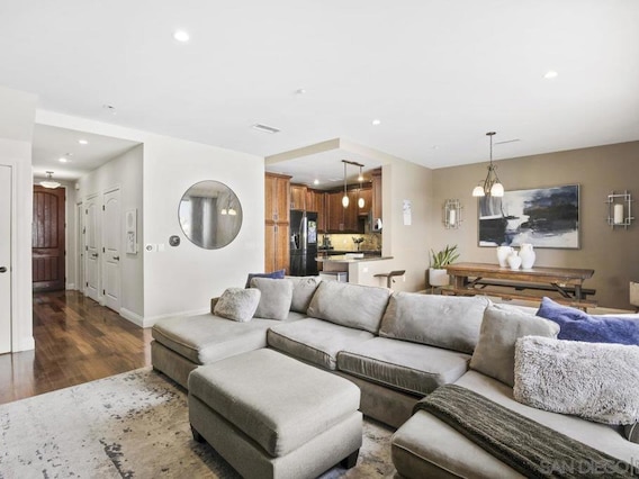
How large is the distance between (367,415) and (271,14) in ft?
9.20

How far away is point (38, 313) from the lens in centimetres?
553

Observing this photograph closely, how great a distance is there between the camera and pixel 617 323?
1.95 metres

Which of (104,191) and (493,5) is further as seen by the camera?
(104,191)

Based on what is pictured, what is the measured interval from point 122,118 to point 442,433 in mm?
4624

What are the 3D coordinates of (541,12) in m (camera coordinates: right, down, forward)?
(1.46, -1.49, 2.26)

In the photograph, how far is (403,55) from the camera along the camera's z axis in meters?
2.77

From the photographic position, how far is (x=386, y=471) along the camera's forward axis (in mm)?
1887

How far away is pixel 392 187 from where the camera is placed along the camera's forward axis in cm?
630

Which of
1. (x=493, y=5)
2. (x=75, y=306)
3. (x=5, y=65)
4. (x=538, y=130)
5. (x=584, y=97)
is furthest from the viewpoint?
(x=75, y=306)

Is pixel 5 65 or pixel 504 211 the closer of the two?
pixel 5 65

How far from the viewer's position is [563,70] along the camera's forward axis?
10.0 feet

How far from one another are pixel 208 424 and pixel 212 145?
4478 mm

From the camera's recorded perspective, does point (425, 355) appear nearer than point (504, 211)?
Yes

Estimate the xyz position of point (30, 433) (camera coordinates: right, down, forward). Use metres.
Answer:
(-1.89, 1.27, 2.21)

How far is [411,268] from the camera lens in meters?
6.95

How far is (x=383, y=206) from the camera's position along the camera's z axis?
6392 millimetres

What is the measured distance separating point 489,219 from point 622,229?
1977 mm

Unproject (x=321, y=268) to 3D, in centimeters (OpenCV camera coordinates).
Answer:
(3, 68, 804)

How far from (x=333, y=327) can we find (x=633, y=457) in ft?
6.87

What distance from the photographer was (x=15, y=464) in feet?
6.24

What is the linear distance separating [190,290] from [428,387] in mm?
4149

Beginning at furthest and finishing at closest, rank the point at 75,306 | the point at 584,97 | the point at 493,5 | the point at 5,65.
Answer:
the point at 75,306
the point at 584,97
the point at 5,65
the point at 493,5
